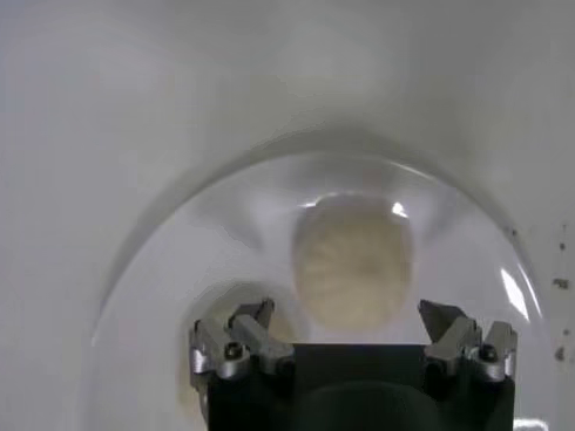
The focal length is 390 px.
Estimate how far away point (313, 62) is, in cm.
28.5
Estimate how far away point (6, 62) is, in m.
0.256
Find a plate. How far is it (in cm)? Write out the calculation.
Position in the image: (220, 247)
Edge pixels: (112, 292), (535, 290)
Span in the image = sqrt((535 - 112)**2 + (292 - 290)**2) = 423 px
Physical span ~ 29.4 cm
Distance from the camera = focal length * physical span / span in the image = 390 * 29.4 / 423 = 27.1 cm
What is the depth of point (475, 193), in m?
0.301
